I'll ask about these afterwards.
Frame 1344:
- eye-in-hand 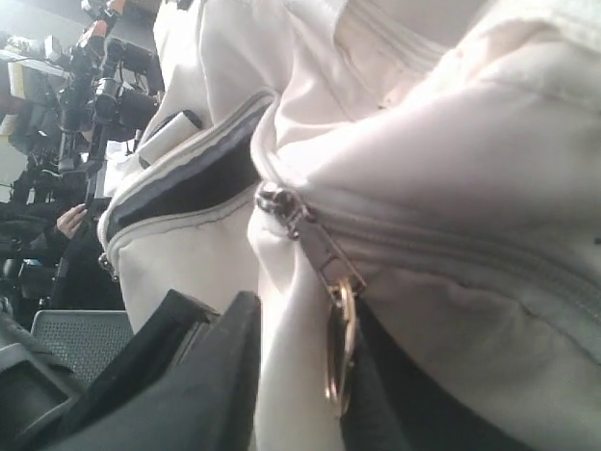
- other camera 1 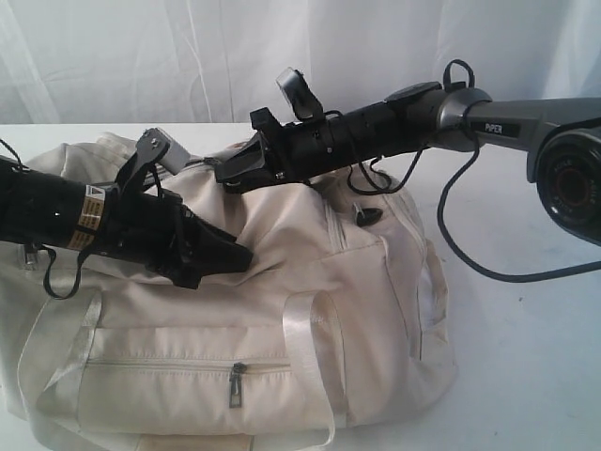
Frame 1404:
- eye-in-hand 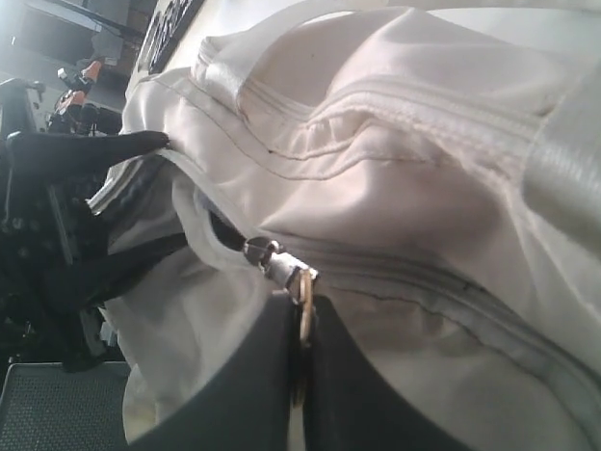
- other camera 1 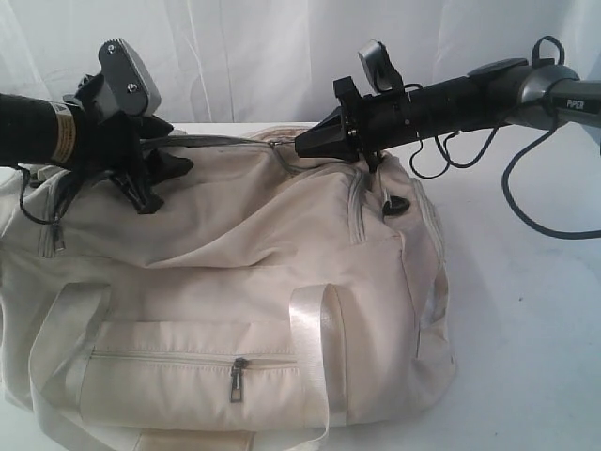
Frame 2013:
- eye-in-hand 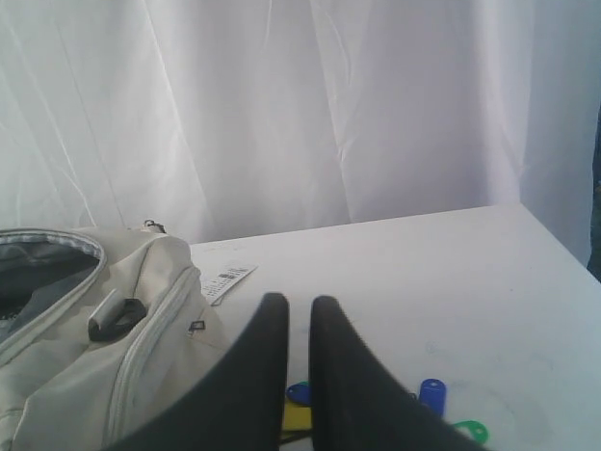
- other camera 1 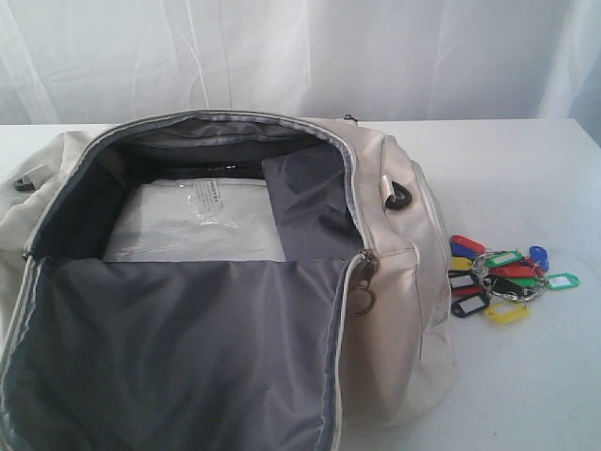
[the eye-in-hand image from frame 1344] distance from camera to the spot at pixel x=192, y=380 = 7.9 cm
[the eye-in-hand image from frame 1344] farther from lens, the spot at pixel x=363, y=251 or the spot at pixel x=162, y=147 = The spot at pixel x=162, y=147
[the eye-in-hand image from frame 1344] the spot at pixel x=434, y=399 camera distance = 7.6 cm
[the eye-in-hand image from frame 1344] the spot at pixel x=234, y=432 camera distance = 8.2 cm
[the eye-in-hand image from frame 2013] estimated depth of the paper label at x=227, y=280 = 66.7 cm
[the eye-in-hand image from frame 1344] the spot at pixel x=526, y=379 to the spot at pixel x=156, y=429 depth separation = 4.4 cm
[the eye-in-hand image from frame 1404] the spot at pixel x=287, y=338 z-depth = 9.6 cm
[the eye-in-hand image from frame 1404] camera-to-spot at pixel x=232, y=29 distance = 81.9 cm
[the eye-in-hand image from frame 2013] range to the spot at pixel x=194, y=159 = 78.4 cm
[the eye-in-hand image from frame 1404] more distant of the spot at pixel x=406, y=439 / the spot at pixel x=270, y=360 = The spot at pixel x=270, y=360
